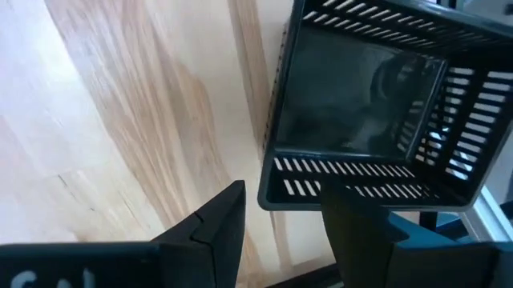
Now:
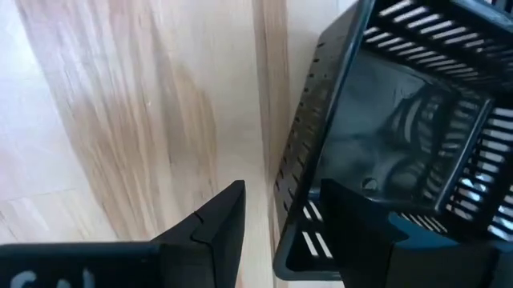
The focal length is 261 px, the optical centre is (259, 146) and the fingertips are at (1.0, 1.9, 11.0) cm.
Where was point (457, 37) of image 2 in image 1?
[388, 16]
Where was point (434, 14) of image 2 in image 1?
[360, 3]
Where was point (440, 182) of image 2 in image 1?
[411, 136]
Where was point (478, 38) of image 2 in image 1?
[402, 15]
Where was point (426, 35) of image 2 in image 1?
[364, 16]
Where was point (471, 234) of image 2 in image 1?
[433, 176]
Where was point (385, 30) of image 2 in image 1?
[333, 15]
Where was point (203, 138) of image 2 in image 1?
[202, 116]
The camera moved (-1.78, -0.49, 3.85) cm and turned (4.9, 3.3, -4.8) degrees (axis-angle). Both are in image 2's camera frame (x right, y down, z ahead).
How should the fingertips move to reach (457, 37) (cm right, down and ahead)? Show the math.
Same point in image 1: (388, 16)
Lens distortion: small
Corrected for the turn = (388, 16) rotated by (-4.9, -3.3, 4.8) degrees = (374, 56)
Parallax in x = 374 − 457 = -83 px
Pixels from centre = 374 − 259 = 115 px
Depth = (focal length × move right − pixels from centre × move ahead) ÷ parallax = (261 × (-1.78) − 115 × 3.85) ÷ (-83) = (-464.58 − 442.75) ÷ (-83) = -907.33 ÷ (-83) = 10.9 cm
Right of the camera ≈ 8.4 cm
Down from the camera ≈ -4.7 cm
From the fingertips = (right, down, depth) − fingertips = (8.4, -4.7, 10.9) − (1.0, 1.9, 11.0) = (7.4, -6.6, -0.1) cm
Between the fingers? no
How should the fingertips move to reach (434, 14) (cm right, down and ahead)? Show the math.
Same point in image 1: (360, 3)
Lens distortion: small
Corrected for the turn = (360, 3) rotated by (-4.9, -3.3, 4.8) degrees = (349, 41)
Parallax in x = 349 − 434 = -85 px
Pixels from centre = 349 − 259 = 90 px
Depth = (focal length × move right − pixels from centre × move ahead) ÷ parallax = (261 × (-1.78) − 90 × 3.85) ÷ (-85) = (-464.58 − 346.5) ÷ (-85) = -811.08 ÷ (-85) = 9.5 cm
Right of the camera = (x − centre x) × depth ÷ focal length = (434 − 259) × 9.5 ÷ 261 = 6.4 cm
Down from the camera = (y − centre y) × depth ÷ focal length = (14 − 146) × 9.5 ÷ 261 = -4.8 cm
From the fingertips = (right, down, depth) − fingertips = (6.4, -4.8, 9.5) − (1.0, 1.9, 11.0) = (5.4, -6.7, -1.5) cm
Between the fingers? no
